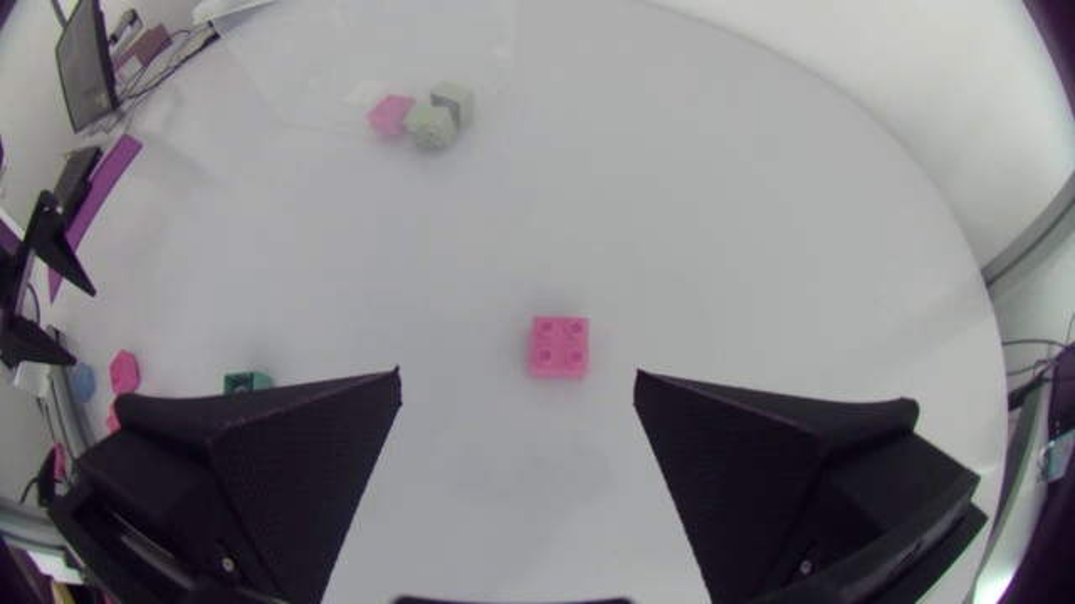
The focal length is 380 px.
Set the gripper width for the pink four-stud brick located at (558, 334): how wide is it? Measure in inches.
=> 1.2 in.
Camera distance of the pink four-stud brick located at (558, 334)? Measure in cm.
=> 20.5 cm.
